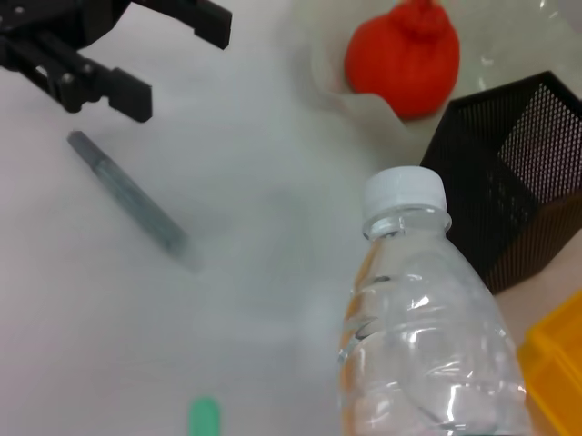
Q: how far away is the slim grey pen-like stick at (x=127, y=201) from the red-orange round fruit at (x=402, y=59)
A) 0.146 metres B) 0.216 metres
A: B
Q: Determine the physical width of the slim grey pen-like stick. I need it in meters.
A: 0.015 metres
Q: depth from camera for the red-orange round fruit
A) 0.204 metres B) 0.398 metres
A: B
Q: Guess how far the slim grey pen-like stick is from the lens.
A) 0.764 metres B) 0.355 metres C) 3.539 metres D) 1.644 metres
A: B
